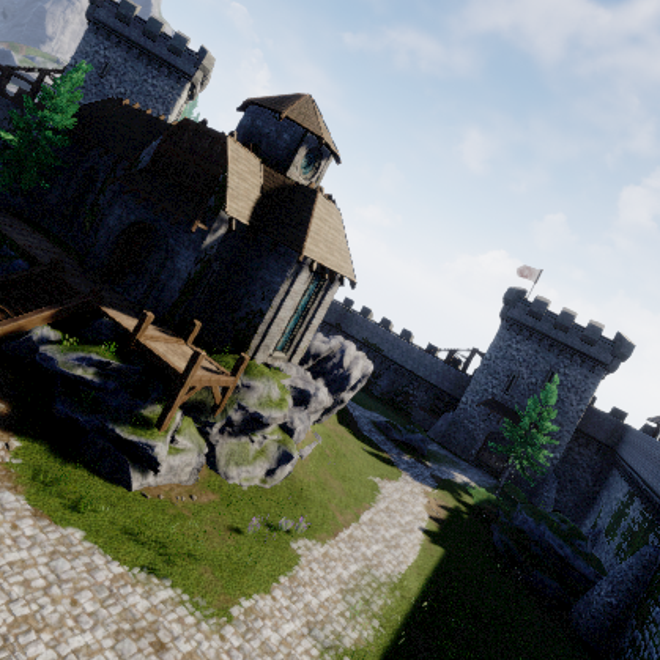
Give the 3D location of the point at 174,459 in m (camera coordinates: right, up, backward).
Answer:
(-5.75, -4.64, -19.31)

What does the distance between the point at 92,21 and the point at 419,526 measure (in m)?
48.5

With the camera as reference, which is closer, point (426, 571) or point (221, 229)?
point (221, 229)

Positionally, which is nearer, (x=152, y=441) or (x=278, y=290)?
(x=152, y=441)

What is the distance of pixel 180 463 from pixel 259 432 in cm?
442

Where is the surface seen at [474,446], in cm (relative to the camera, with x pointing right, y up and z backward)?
(1402, -1095, -5065)

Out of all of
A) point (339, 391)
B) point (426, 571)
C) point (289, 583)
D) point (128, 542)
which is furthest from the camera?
point (339, 391)

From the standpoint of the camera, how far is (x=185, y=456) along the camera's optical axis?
19675 mm

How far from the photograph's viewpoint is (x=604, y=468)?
48.9m

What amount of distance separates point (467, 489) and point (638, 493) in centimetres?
1131

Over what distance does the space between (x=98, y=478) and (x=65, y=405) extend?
2690 mm

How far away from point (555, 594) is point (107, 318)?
89.5 feet

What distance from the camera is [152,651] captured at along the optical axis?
12909mm

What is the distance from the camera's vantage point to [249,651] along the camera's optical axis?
14.5 metres

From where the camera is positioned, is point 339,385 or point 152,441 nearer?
point 152,441

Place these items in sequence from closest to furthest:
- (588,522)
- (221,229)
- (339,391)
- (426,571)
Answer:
(221,229) → (426,571) → (339,391) → (588,522)

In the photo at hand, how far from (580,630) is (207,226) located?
87.5 ft

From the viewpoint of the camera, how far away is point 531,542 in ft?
105

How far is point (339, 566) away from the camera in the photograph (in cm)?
2078

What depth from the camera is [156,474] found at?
18.8m

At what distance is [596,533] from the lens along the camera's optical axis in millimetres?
40233

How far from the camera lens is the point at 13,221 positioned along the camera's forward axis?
2672 cm

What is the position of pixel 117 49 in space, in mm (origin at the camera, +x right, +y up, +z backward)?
(-19768, 26085, -43819)
